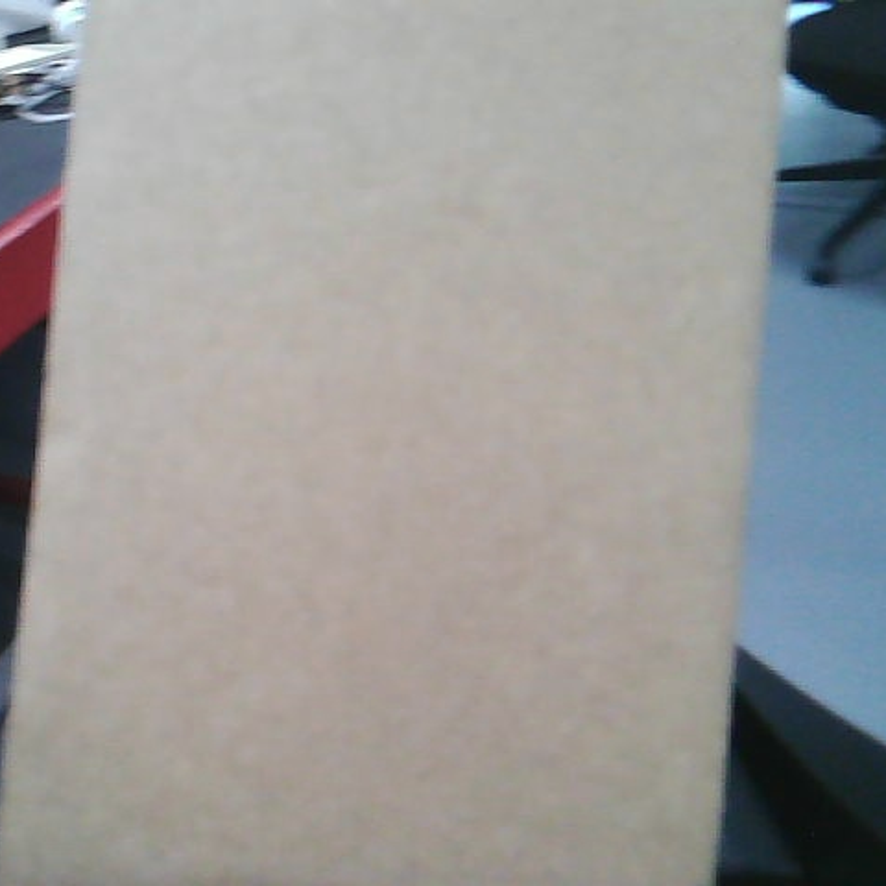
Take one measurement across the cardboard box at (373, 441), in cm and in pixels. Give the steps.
Physical size ~ 5.5 cm
Endpoints: (40, 413), (747, 473)
Size in the image = sqrt((747 - 40)**2 + (473 - 413)**2) = 710 px
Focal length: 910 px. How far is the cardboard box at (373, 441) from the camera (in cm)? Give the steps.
Depth = focal length * physical size / size in the image = 910 * 5.5 / 710 = 7.0 cm
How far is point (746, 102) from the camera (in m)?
0.072
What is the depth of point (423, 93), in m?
0.073
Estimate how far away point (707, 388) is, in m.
0.071
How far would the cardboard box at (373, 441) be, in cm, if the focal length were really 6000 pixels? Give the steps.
Depth = focal length * physical size / size in the image = 6000 * 5.5 / 710 = 46.5 cm
